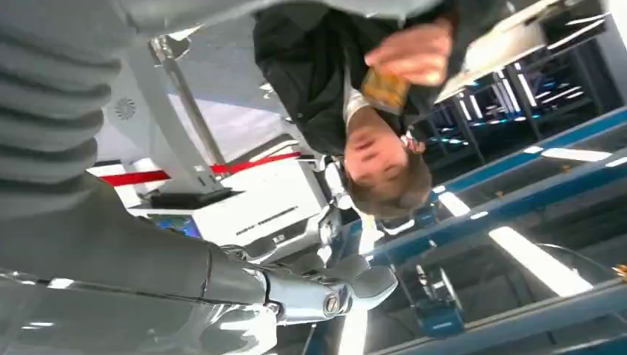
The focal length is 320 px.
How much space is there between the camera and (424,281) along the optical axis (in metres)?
2.134

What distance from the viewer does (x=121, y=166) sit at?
4.016m

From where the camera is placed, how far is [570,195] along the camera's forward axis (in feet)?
11.769

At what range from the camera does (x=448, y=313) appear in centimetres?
200.1

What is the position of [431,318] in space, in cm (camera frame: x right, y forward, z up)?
(75.9, 205.2, -91.1)

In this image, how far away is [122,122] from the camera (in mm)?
1345

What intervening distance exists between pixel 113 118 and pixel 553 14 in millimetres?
2977

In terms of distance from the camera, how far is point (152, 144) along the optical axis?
1342 millimetres

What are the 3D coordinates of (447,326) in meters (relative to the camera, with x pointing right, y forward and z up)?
(0.838, 1.998, -0.935)

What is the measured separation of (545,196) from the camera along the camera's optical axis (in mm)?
3632

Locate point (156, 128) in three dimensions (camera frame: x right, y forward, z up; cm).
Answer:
(-64.7, 132.7, 20.3)

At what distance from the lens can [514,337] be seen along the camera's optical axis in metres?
2.031

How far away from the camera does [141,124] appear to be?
1.333 metres
